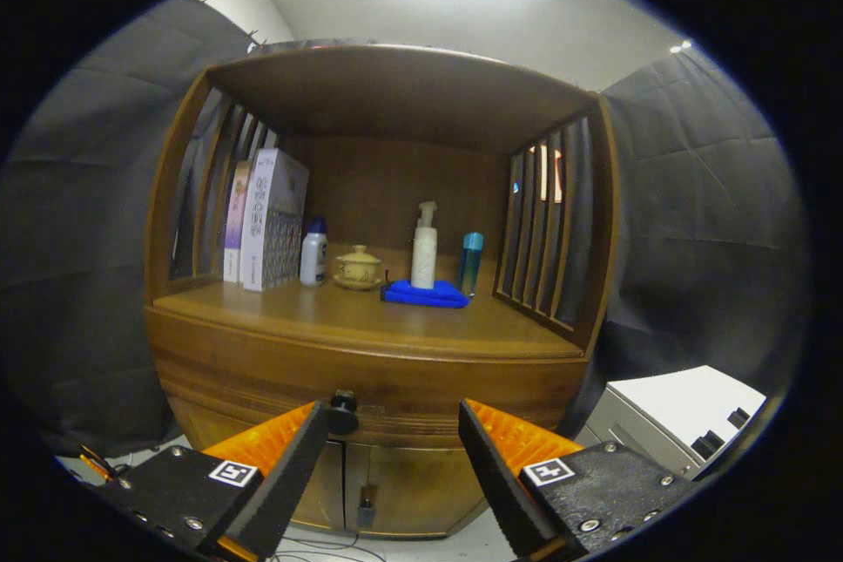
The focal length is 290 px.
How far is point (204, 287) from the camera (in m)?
0.372
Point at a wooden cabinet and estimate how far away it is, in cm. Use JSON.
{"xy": [375, 369], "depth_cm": 26.4}
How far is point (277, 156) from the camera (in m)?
0.363
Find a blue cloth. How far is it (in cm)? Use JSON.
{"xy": [426, 294], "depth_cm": 44.3}
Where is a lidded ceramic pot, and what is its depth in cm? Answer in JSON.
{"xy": [358, 267], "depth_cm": 48.1}
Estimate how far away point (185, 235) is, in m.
0.330
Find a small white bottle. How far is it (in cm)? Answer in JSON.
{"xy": [313, 253], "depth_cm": 46.4}
